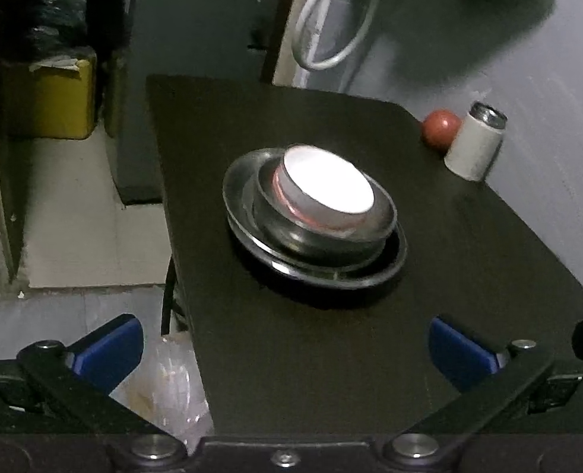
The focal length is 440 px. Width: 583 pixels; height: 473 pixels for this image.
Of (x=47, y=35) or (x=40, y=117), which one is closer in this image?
(x=47, y=35)

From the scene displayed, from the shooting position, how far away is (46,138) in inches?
64.69

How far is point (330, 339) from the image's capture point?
0.333 m

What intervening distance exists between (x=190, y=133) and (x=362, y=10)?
1.858ft

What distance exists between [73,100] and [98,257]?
0.721 m

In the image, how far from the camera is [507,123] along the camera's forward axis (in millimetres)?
595

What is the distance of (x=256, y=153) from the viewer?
1.396ft

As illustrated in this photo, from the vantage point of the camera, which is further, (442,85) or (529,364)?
(442,85)

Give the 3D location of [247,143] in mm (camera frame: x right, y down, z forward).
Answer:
(-54, -114, 533)

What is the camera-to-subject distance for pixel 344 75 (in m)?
0.986

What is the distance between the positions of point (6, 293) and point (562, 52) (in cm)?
139.0

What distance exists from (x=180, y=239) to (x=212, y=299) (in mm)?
72

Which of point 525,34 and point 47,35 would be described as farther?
point 47,35

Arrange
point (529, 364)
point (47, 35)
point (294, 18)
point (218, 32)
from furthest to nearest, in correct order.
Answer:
point (47, 35)
point (218, 32)
point (294, 18)
point (529, 364)

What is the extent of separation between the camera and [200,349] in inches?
11.64

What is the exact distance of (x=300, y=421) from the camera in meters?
0.271

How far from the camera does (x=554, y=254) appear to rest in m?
0.524

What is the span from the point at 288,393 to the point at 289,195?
0.151m

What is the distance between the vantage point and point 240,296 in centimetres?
34.3

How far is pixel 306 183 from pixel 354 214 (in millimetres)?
46

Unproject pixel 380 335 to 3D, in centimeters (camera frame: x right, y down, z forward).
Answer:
(7.2, 8.0, 34.7)

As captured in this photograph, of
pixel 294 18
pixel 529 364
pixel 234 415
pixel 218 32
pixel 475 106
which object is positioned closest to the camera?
pixel 529 364

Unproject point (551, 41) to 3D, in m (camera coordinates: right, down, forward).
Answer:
(0.363, -0.265, 0.497)
